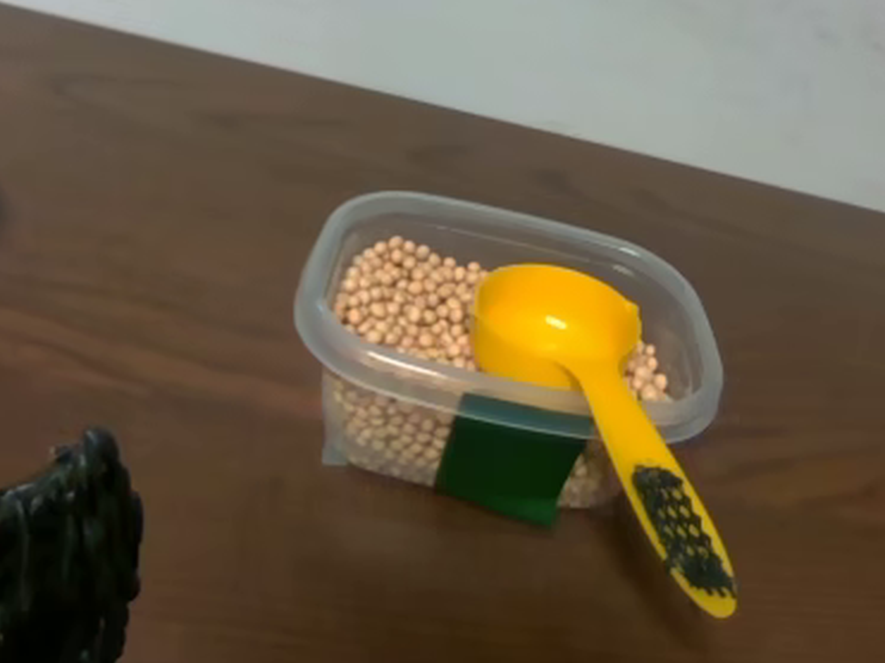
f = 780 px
gap between jaw tips and the green label at x=514, y=463?
approximately 188 mm
